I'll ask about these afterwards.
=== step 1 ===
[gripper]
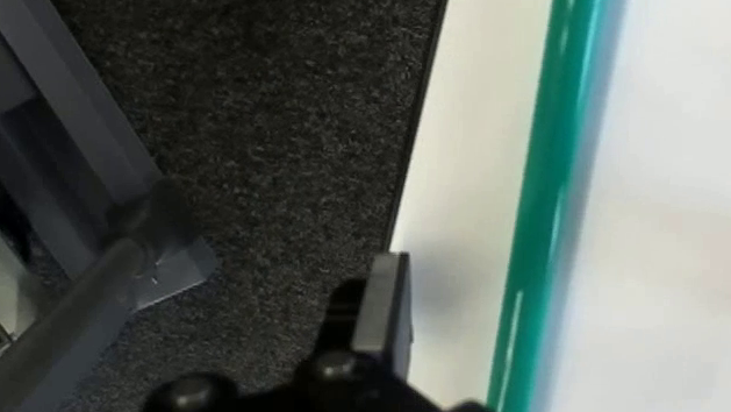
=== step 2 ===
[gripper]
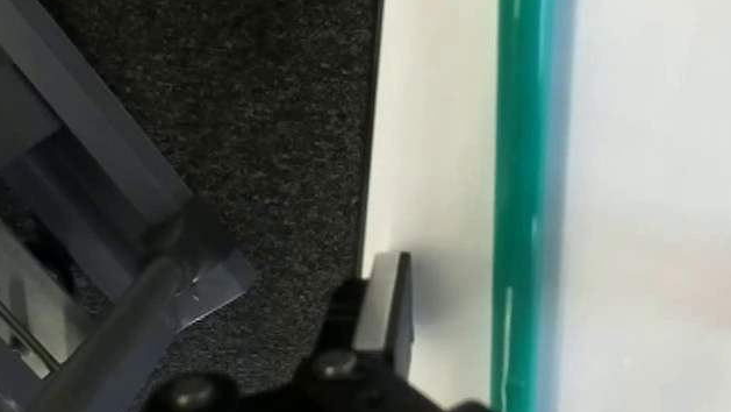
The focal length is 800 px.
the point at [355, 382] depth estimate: 11 centimeters
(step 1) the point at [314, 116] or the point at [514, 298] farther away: The point at [314, 116]
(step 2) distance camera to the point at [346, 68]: 90 centimeters
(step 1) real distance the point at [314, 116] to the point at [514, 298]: 79 centimeters
